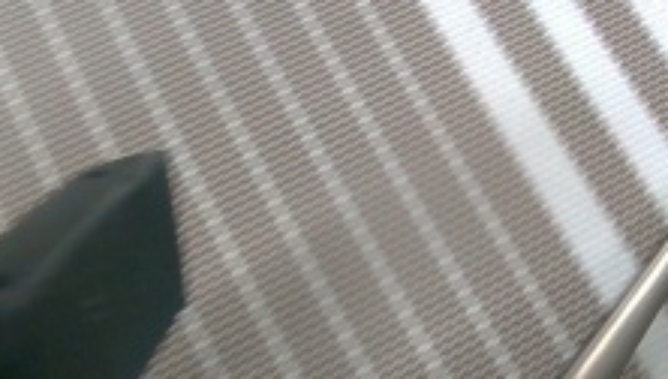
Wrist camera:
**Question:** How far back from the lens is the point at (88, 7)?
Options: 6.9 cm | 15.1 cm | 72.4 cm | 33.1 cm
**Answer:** 15.1 cm

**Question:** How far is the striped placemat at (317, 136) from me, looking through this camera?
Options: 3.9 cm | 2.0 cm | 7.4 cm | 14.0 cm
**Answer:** 14.0 cm

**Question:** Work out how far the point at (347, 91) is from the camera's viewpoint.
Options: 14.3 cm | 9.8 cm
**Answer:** 14.3 cm

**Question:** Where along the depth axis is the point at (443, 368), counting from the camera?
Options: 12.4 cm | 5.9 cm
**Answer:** 12.4 cm

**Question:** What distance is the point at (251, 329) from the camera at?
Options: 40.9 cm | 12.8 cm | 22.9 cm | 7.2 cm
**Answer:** 12.8 cm

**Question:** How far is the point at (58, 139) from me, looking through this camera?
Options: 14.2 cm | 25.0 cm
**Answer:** 14.2 cm

